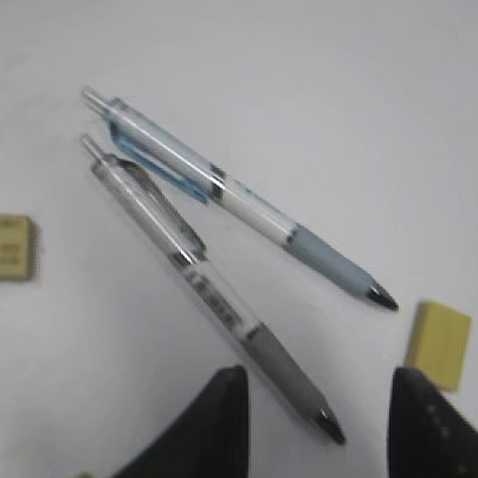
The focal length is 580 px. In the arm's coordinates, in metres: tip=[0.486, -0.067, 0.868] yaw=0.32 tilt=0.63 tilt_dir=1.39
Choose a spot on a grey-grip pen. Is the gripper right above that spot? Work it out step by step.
Grey-grip pen: pixel (212, 292)
Where the gripper would land: (223, 393)
Gap right in the image ≈ -0.005 m
Gap up in the image ≈ 0.038 m
Image right, in the arm's axes = (cos(yaw), sin(yaw)) = (cos(0.32), sin(0.32)) = (0.949, 0.315)
Image up, in the arm's axes = (-sin(yaw), cos(yaw)) = (-0.315, 0.949)
Move = gap right × image right + gap up × image up = -0.005 × (0.949, 0.315) + 0.038 × (-0.315, 0.949) = (-0.017, 0.034) m
Goal = tip + move = (0.486, -0.067) + (-0.017, 0.034) = (0.469, -0.033) m
Distance to move = √((-0.017)² + 0.034²) = 0.038 m
Lined up (within 0.02 m)? 0.038 ≥ 0.02, so no
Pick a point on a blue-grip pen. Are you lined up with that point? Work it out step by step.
Blue-grip pen: pixel (239, 200)
Where the gripper would land: (223, 393)
Gap right in the image ≈ 0.005 m
Gap up in the image ≈ 0.074 m
Image right, in the arm's axes = (cos(yaw), sin(yaw)) = (cos(0.32), sin(0.32)) = (0.949, 0.315)
Image up, in the arm's axes = (-sin(yaw), cos(yaw)) = (-0.315, 0.949)
Move = gap right × image right + gap up × image up = 0.005 × (0.949, 0.315) + 0.074 × (-0.315, 0.949) = (-0.019, 0.072) m
Goal = tip + move = (0.486, -0.067) + (-0.019, 0.072) = (0.467, 0.005) m
Distance to move = √((-0.019)² + 0.072²) = 0.074 m
Lined up (within 0.02 m)? 0.074 ≥ 0.02, so no
